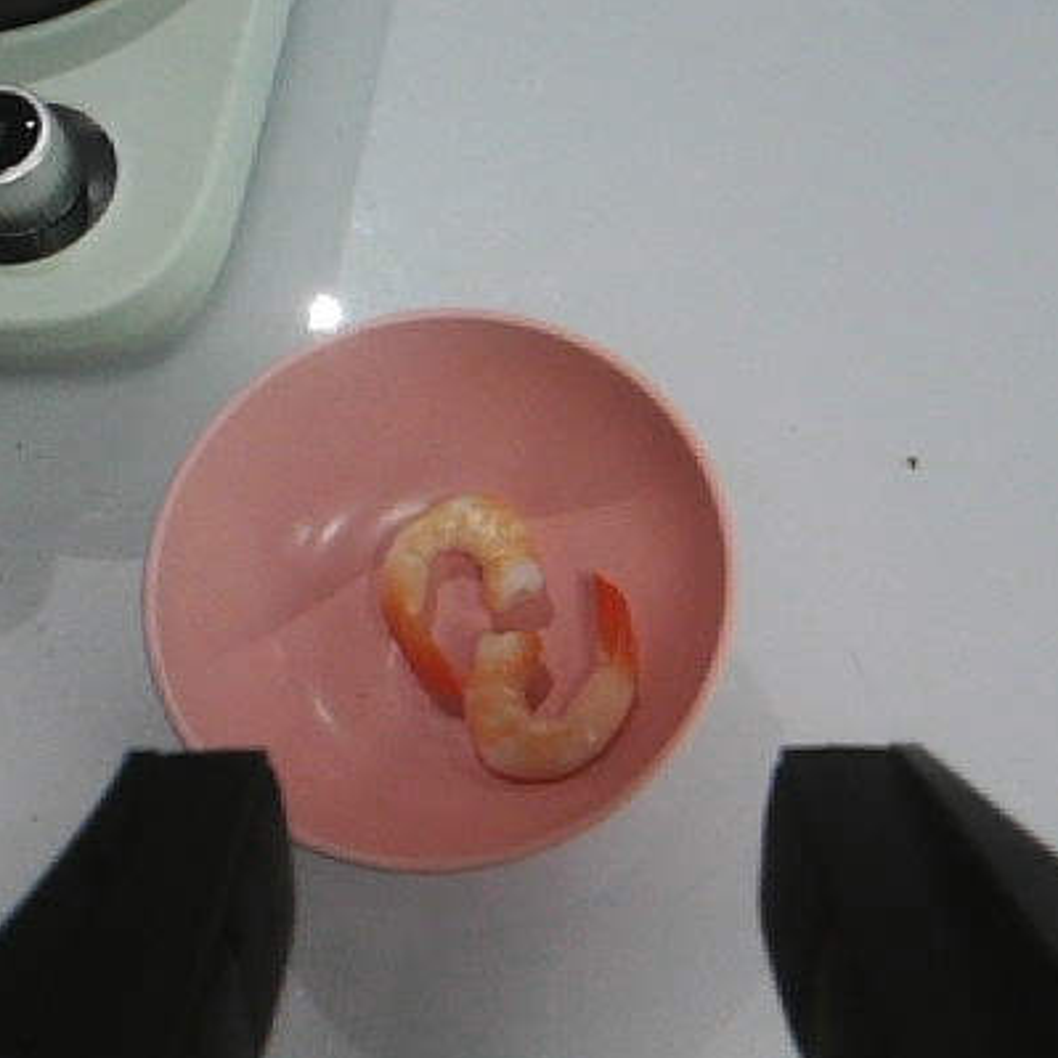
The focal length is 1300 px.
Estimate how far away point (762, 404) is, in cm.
37.1
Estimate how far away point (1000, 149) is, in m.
0.401
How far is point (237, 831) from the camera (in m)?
0.100
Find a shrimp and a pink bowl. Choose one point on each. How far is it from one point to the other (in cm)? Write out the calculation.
Shrimp: at (518, 743), depth ~ 32.0 cm
Pink bowl: at (407, 412), depth ~ 33.6 cm
Gap in the image plane ~ 8.7 cm
Depth gap = 33.6 - 32.0 = 1.6 cm
Total distance = sqrt(gap in the image plane**2 + depth gap**2) = sqrt(8.7**2 + 1.6**2) = 8.8 cm
